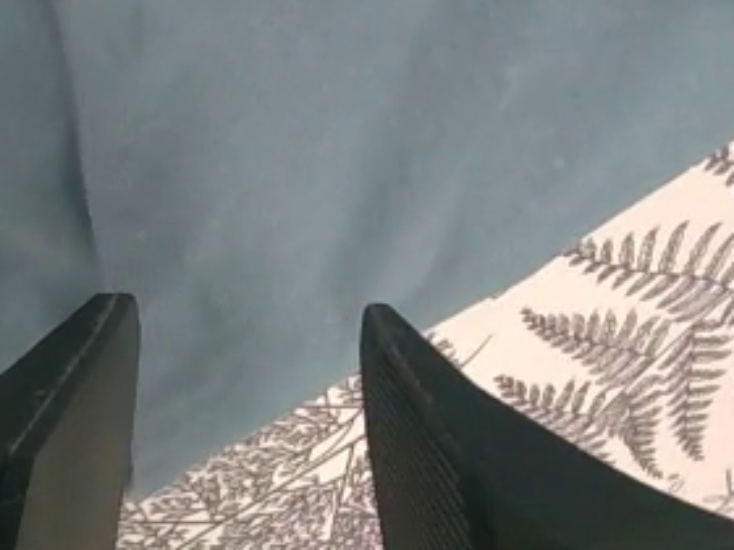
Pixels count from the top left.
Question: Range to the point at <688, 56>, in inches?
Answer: 8.1

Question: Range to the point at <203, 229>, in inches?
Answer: 7.4

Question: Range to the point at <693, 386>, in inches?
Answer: 10.8

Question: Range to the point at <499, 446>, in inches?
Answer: 3.7

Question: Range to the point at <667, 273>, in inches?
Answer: 9.9

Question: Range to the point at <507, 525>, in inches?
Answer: 2.9

